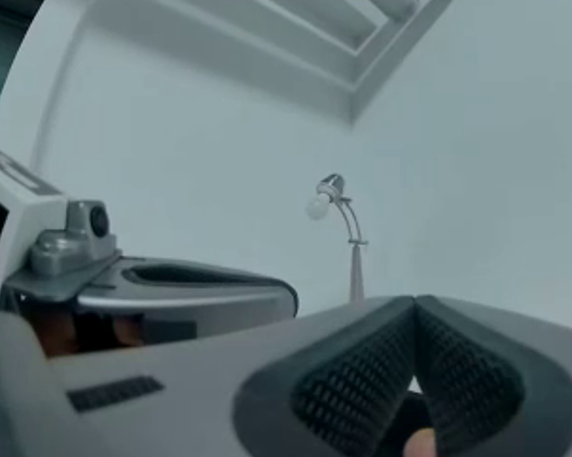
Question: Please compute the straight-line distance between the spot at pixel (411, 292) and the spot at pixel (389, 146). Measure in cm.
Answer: Around 49.3 cm, point to point.

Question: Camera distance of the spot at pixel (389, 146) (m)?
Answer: That's 0.906 m.

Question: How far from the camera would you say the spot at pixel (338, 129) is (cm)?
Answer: Close to 105.3 cm.

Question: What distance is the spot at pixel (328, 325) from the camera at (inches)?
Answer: The spot at pixel (328, 325) sits about 3.6 in away.

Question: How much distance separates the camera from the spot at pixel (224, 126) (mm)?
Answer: It's about 846 mm away.

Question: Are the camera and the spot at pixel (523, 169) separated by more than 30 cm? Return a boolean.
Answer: True

